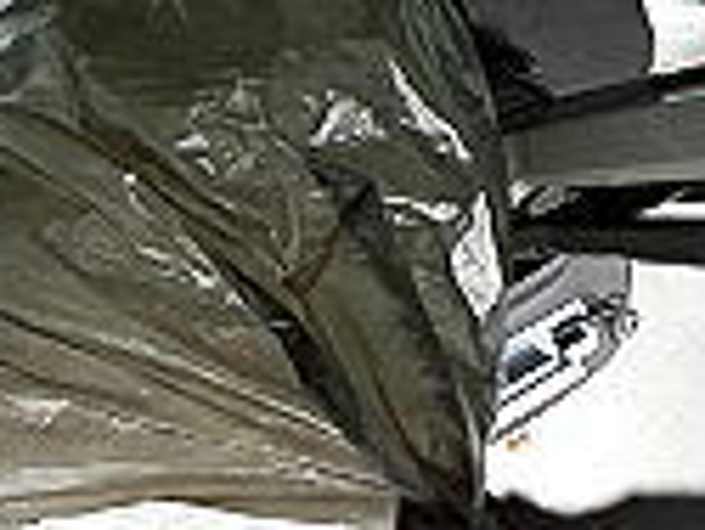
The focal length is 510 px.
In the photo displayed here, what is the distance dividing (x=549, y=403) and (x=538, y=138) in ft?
1.174

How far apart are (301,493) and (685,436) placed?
5.025ft

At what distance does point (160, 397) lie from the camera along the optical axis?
0.469ft

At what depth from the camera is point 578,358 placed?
52.0cm

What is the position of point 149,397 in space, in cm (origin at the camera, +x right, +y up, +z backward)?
(-5.7, -3.7, -14.3)

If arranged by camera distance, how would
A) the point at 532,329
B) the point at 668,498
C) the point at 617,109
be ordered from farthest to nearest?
the point at 532,329 > the point at 617,109 > the point at 668,498

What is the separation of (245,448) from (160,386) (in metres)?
0.029

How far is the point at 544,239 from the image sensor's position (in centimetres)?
28.2

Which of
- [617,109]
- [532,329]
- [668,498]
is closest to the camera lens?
[668,498]

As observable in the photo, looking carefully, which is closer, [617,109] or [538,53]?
[617,109]

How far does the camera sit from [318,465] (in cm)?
14.0

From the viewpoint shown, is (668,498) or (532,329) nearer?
(668,498)

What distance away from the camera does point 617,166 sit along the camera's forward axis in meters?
0.220

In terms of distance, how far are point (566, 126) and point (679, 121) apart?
1.97 inches

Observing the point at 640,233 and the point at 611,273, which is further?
the point at 611,273

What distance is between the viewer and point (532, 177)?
262mm

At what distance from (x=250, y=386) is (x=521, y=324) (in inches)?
16.10

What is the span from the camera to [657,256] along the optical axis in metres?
0.239

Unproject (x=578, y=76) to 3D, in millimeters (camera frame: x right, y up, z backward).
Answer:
(234, 197, -534)

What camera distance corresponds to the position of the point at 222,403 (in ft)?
0.460

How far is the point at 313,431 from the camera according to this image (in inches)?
5.42

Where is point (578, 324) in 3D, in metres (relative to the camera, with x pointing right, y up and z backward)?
(0.230, -0.060, -0.525)

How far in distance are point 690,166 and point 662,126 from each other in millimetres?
18
